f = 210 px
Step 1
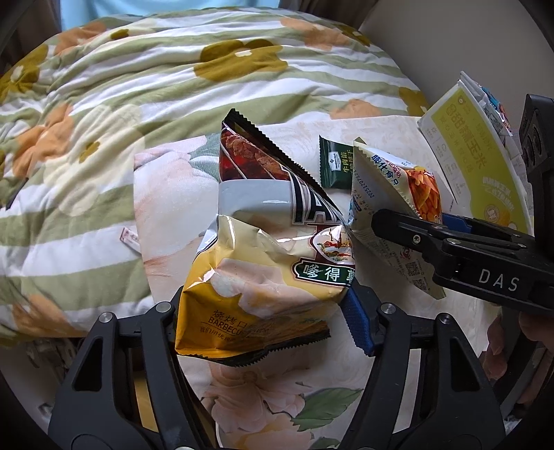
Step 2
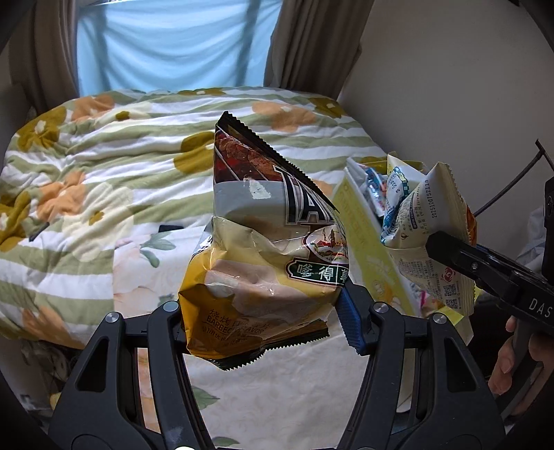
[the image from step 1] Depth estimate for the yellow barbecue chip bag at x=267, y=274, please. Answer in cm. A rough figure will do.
Somewhere near 8 centimetres.

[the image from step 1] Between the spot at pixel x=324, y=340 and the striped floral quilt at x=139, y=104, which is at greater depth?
The striped floral quilt at x=139, y=104 is further.

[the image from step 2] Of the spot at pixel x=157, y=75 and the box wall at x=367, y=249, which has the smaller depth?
The closer one is the box wall at x=367, y=249.

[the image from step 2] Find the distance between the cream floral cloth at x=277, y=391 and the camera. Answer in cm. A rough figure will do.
I'd estimate 23 centimetres.

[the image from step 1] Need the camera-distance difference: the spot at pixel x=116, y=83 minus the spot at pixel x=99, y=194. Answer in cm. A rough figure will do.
About 7 centimetres further away.

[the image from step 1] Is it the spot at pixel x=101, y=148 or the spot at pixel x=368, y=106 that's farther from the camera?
That's the spot at pixel x=368, y=106.

